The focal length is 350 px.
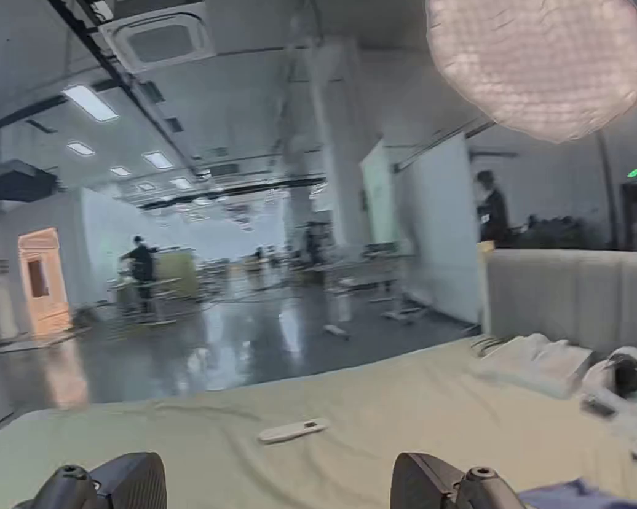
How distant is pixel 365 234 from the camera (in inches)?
255.00

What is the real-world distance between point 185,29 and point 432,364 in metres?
3.59

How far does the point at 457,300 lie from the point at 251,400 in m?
2.86

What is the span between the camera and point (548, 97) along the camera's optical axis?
1.08m

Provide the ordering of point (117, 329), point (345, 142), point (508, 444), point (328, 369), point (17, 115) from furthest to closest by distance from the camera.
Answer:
point (345, 142) → point (117, 329) → point (17, 115) → point (328, 369) → point (508, 444)

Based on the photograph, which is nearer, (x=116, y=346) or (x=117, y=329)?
(x=116, y=346)

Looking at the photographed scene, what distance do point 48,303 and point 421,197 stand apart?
7178 mm

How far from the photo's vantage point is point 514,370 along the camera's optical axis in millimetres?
864

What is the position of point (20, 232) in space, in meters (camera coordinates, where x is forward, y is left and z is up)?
(5.643, 6.268, 0.720)

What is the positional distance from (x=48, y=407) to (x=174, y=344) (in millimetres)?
1977

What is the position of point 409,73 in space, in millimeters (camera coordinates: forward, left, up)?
(7165, -2081, 4117)

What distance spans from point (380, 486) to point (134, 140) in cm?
786.8

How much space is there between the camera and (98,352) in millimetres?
4003

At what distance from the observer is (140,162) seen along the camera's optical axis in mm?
6849

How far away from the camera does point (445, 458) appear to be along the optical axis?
0.60 meters

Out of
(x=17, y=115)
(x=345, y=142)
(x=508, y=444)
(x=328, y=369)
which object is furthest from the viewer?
(x=345, y=142)

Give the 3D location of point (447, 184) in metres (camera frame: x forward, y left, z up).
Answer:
(3.290, -1.271, 0.709)

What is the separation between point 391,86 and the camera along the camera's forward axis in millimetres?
7000

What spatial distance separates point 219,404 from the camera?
1005 mm

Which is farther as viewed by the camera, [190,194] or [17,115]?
[190,194]

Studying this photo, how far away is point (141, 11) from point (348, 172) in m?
4.64

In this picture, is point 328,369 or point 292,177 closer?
point 328,369

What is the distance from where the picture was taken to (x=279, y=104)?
7.75m
